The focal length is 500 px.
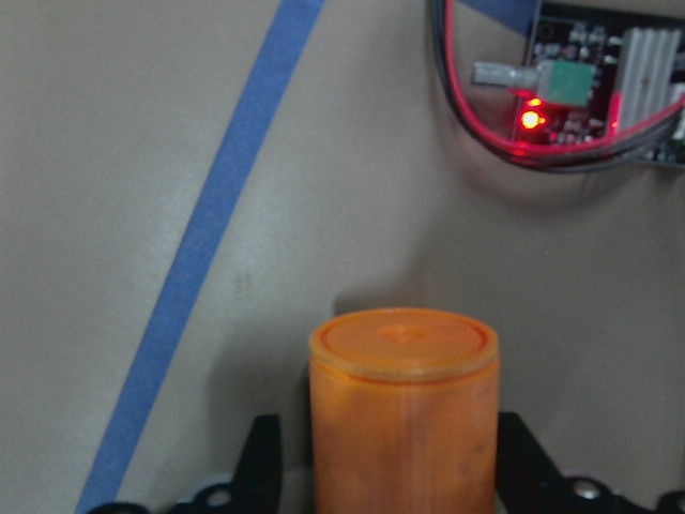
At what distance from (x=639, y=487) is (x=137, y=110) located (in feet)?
0.614

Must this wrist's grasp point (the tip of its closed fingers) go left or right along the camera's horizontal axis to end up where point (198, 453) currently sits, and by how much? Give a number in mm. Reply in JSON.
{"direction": "left", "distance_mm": 57}

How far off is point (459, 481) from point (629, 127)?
0.313 feet

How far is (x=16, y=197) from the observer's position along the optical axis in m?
0.135

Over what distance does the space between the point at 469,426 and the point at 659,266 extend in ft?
0.267

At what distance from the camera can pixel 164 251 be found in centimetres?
13.9

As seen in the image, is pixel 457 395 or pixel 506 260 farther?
pixel 506 260

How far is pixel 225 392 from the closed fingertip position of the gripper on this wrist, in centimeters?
5.3

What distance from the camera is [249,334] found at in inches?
5.68

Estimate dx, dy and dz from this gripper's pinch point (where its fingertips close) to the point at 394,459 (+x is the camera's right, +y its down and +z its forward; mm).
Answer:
(-2, -15, -56)

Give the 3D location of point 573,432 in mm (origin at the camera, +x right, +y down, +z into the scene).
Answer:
(70, 53, 152)

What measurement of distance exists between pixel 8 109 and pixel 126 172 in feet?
0.113

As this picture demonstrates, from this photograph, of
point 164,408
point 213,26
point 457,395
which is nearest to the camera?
point 457,395

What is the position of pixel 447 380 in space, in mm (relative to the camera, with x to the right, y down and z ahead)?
(21, 25, 102)

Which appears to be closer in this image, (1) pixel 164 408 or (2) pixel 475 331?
(2) pixel 475 331

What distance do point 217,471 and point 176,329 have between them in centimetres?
4.7

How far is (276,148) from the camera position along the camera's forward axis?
13.4cm

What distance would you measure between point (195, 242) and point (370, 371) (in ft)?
0.213

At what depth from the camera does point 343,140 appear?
0.440 ft

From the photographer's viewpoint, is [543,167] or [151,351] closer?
[543,167]

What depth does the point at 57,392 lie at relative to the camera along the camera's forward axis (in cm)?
14.6

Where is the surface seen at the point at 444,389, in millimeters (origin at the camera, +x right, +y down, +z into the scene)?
(20, 27, 102)

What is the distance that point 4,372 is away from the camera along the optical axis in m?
0.145

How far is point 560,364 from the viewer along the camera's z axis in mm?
148

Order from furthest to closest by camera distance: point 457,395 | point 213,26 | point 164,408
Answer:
point 164,408, point 213,26, point 457,395

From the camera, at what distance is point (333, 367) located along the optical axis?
10.8 centimetres
